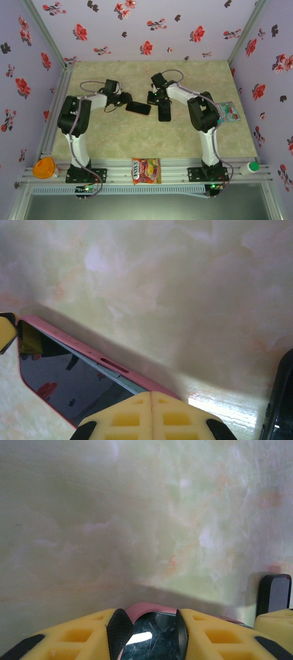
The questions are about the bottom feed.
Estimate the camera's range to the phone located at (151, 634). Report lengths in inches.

4in or so.

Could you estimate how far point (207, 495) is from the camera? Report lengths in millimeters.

Depth: 144mm.

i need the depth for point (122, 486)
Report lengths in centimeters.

Looks like 10cm.

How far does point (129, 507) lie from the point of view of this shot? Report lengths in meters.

Estimated at 0.10m.

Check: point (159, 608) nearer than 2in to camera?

no

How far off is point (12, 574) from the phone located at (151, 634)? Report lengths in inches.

Somewhere around 3in.

